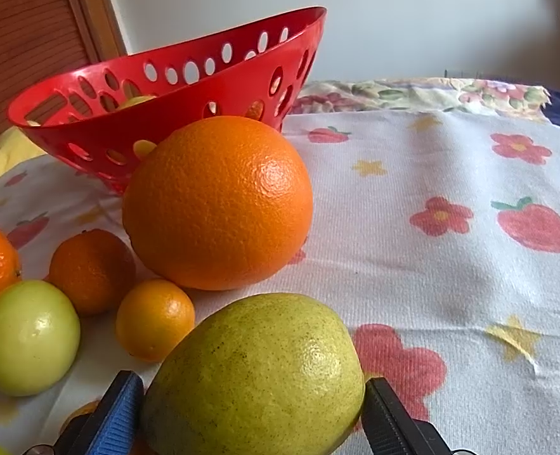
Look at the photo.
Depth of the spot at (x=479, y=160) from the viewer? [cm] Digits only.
25.5

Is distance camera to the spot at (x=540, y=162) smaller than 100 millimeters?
nope

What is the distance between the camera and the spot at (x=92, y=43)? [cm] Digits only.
112.4

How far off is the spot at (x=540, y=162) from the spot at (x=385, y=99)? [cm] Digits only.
95.3

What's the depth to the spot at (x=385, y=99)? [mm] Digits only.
1129

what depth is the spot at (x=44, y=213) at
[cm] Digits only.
30.7

